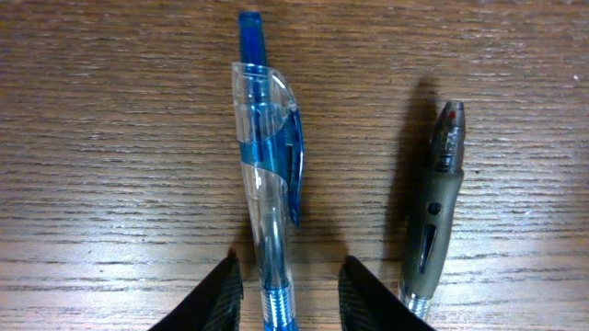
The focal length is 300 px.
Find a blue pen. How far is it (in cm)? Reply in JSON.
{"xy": [264, 102], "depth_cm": 6.9}
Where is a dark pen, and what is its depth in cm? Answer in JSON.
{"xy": [440, 176], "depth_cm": 7.6}
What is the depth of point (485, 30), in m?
0.07
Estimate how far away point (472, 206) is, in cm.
9.0
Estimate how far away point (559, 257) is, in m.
0.10
